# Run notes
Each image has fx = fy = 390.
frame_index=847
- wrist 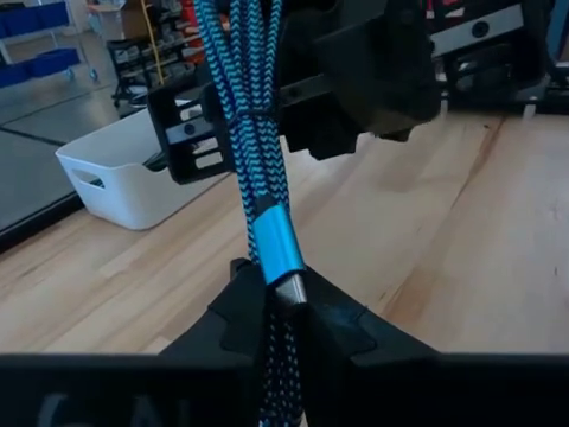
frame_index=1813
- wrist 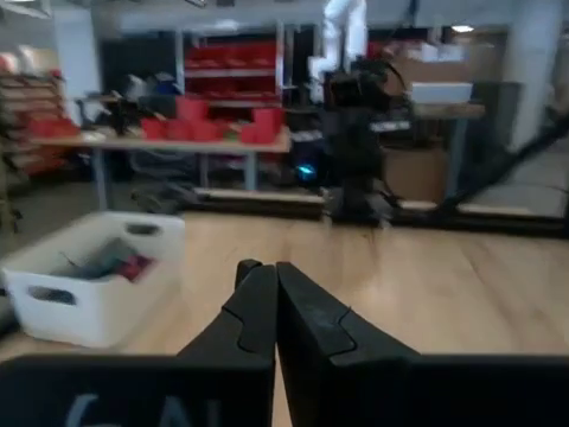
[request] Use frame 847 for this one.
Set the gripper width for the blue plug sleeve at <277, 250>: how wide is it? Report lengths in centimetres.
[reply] 1.0 cm
